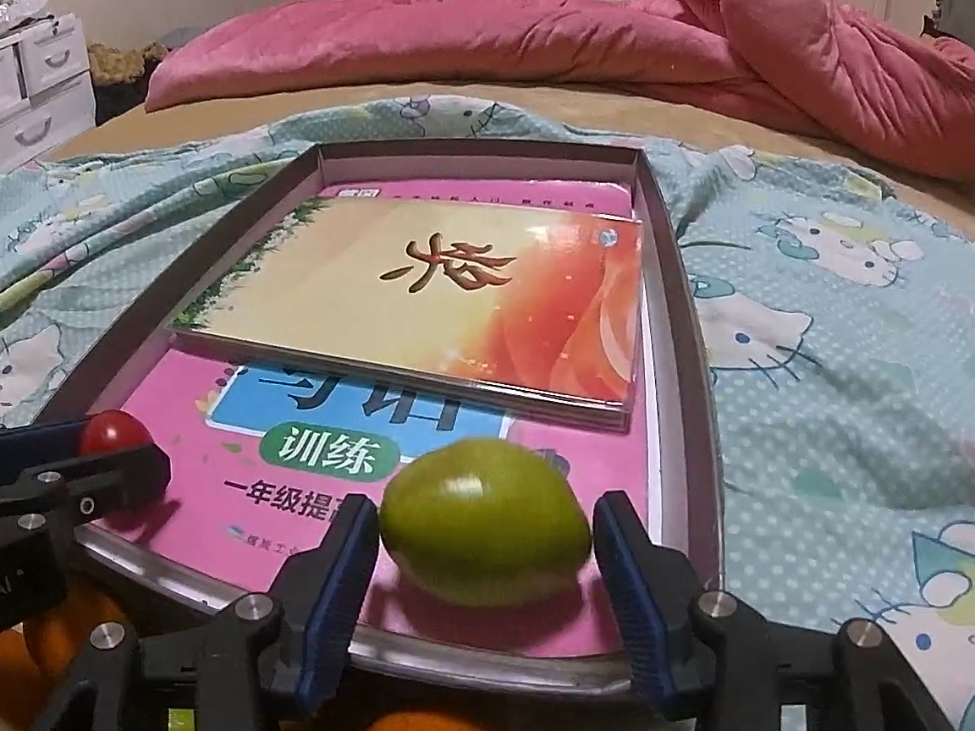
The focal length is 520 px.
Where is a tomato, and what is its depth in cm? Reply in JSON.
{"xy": [112, 430], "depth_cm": 13.6}
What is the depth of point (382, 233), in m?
0.260
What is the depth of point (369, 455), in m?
0.166
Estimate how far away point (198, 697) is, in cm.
5.0
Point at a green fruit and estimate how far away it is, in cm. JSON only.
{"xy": [485, 533], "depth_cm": 10.0}
